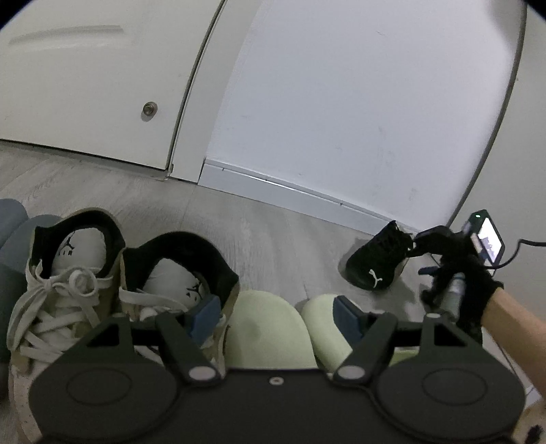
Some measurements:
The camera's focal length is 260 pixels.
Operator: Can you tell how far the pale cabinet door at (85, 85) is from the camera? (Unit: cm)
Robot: 36.8 cm.
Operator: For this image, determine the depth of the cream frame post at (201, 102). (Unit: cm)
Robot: 44.7 cm.
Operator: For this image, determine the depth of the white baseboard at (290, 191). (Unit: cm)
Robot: 57.4 cm.
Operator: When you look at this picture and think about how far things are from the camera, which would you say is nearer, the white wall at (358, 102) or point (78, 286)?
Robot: Point (78, 286).
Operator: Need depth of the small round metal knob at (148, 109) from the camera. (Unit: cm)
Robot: 43.3 cm.
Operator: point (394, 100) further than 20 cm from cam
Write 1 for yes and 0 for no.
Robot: 1
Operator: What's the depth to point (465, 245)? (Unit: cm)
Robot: 29.2 cm.
